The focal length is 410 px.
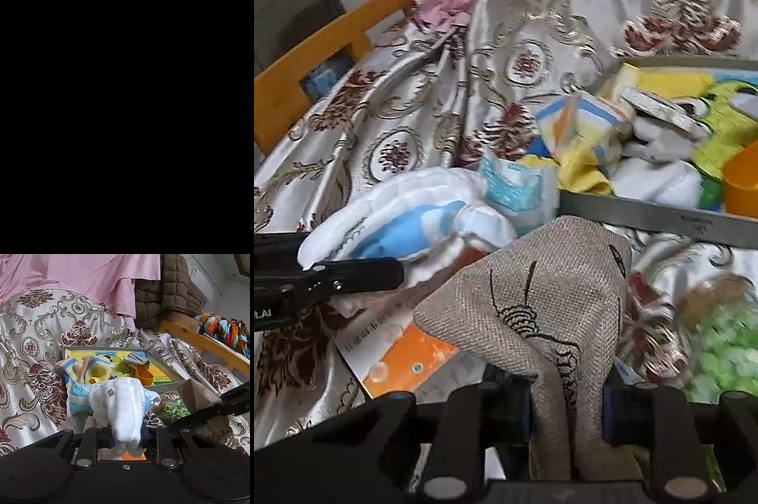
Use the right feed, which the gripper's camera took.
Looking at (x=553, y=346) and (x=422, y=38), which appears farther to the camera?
(x=422, y=38)

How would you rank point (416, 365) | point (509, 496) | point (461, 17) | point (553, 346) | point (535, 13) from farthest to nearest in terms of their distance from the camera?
point (461, 17), point (535, 13), point (416, 365), point (553, 346), point (509, 496)

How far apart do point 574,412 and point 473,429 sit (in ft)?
0.130

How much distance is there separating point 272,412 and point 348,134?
283 millimetres

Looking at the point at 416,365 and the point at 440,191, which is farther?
the point at 416,365

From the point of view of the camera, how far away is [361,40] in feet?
2.273

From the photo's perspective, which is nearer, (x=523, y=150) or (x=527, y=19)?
(x=523, y=150)

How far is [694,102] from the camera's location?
38.8 centimetres

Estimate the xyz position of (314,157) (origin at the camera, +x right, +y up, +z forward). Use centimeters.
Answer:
(-22.6, 10.9, 43.5)

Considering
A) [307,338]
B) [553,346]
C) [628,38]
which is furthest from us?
[628,38]

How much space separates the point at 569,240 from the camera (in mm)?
127

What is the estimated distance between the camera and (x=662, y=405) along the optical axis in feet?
0.268

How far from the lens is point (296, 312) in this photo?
18.4cm

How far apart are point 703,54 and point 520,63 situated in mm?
234

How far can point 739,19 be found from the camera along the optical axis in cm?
38.2

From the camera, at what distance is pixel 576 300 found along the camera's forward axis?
11.7cm

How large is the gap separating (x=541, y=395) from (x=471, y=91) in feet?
1.500

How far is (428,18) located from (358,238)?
67.0cm

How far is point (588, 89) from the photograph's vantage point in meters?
0.457

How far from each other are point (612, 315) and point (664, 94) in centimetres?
38.9

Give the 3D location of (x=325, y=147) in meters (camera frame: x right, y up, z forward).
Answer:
(-0.216, 0.122, 0.443)

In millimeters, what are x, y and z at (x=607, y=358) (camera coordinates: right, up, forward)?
(28, -30, 109)

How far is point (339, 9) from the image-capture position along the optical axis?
130.3 cm
